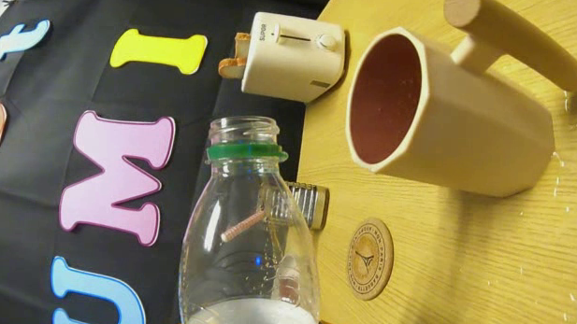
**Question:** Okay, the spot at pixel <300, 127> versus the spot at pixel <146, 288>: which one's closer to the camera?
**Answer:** The spot at pixel <146, 288>.

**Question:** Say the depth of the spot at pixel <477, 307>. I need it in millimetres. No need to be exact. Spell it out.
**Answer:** One hundred fifty-four millimetres.

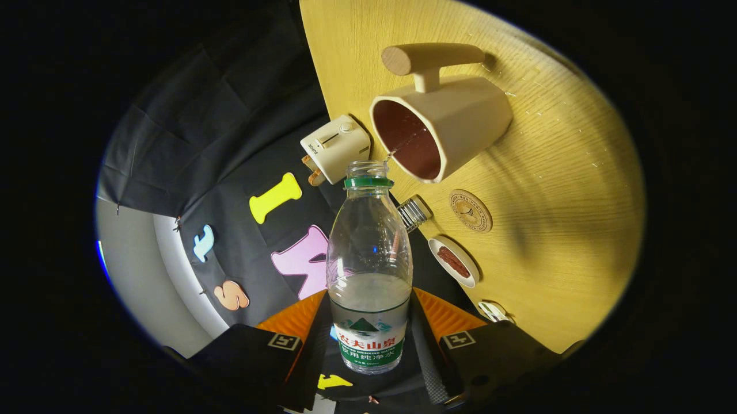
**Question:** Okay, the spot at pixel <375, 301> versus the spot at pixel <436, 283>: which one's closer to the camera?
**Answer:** The spot at pixel <375, 301>.

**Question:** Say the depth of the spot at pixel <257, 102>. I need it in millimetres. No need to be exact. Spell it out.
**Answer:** Six hundred six millimetres.

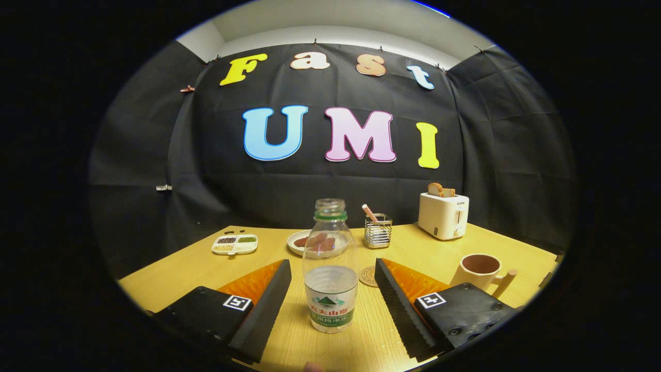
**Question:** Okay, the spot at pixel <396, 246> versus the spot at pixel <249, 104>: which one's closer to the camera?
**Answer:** The spot at pixel <396, 246>.

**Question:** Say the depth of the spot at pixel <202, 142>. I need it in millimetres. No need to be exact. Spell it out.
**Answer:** Six hundred twenty-nine millimetres.

